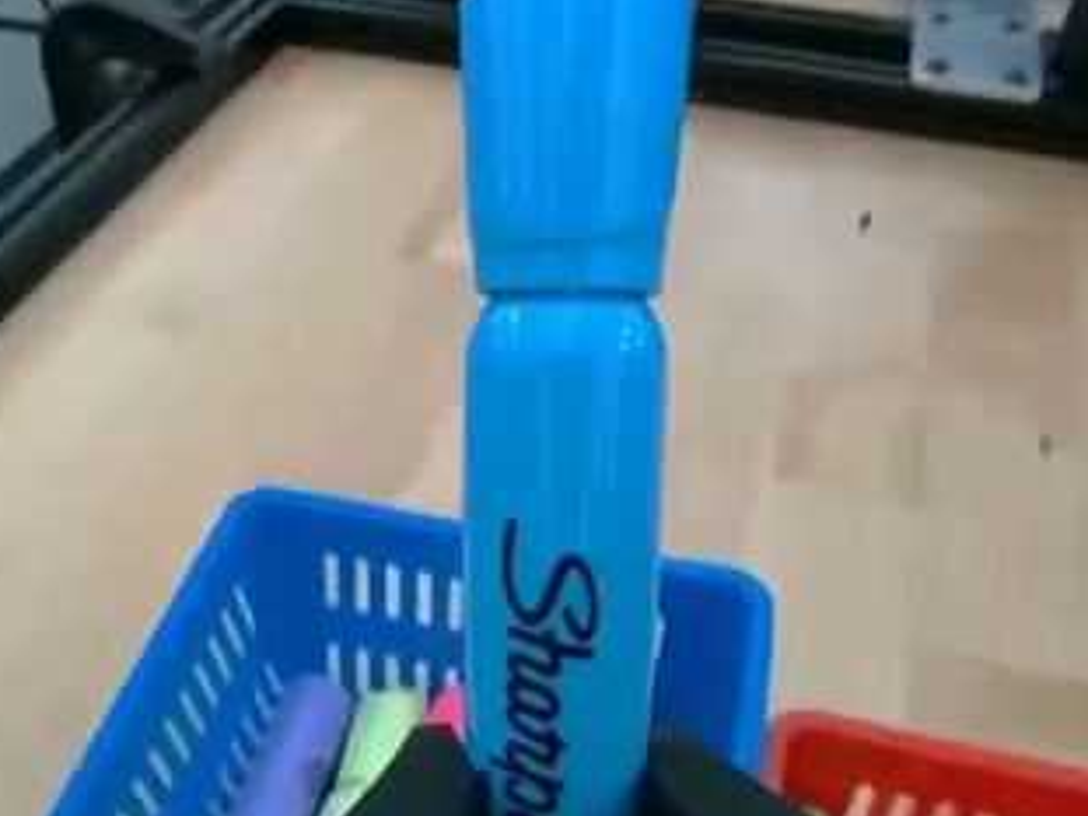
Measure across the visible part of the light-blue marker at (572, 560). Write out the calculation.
True span ≈ 1.5 cm
Edges: (463, 560), (659, 560)
Span in pixels = 659 − 463 = 196 px
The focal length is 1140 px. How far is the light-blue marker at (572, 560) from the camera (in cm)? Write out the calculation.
Depth = focal length × true span / span in pixels = 1140 × 1.5 / 196 = 8.7 cm
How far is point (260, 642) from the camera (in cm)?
23.7
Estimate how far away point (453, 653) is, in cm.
23.8
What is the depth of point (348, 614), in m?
0.240
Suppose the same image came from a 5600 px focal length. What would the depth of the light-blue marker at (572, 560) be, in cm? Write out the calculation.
Depth = focal length × true span / span in pixels = 5600 × 1.5 / 196 = 42.9 cm
